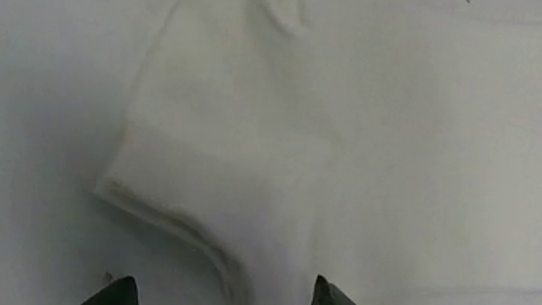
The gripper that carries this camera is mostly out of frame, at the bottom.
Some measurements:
Along the approach axis, how far is the short white sock at x=364, y=138 ahead of the jaws?
Around 0.037m.

Relative to my fingertips, how far to the side is the short white sock at x=364, y=138?
Right 0.036m.

